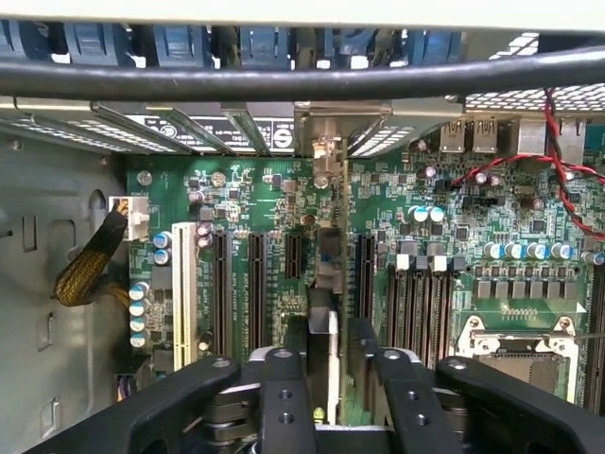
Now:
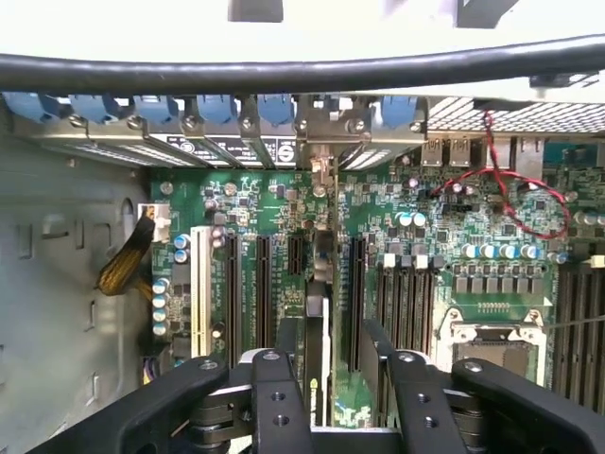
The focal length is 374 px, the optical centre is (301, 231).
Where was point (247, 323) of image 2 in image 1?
[238, 333]
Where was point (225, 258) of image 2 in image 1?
[213, 259]
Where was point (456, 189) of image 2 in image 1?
[479, 179]
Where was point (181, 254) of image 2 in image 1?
[162, 255]
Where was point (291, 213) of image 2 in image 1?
[289, 207]
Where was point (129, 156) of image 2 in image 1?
[94, 139]
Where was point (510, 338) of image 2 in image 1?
[538, 349]
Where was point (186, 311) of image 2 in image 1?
[168, 320]
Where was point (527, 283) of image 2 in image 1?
[558, 287]
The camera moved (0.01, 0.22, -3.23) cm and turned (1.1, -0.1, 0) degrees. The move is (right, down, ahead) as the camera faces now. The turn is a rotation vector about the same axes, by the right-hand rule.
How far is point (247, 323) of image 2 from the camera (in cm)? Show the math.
Match in image 1: (238, 333)
Lens distortion: small
Corrected for the turn = (238, 333) rotated by (-1.1, 0.1, 0) degrees = (238, 341)
Disparity in y = 341 − 323 = 18 px
Pixels from centre = 341 − 231 = 110 px
Depth = (focal length × move down − pixels from centre × move ahead) / disparity = (374 × 0.22 − 110 × (-3.23)) / 18 = (82.28 − (-355.3)) / 18 = 437.58 / 18 = 24.3 cm
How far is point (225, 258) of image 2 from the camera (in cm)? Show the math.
Match in image 1: (213, 259)
Lens distortion: small
Corrected for the turn = (213, 259) rotated by (-1.1, 0.1, 0) degrees = (214, 266)
Disparity in x = 214 − 225 = -11 px
Pixels from centre = 214 − 301 = -87 px
Depth = (focal length × move right − pixels from centre × move ahead) / disparity = (374 × 0.01 − (-87) × (-3.23)) / (-11) = (3.74 − 281.01) / (-11) = -277.27 / (-11) = 25.2 cm
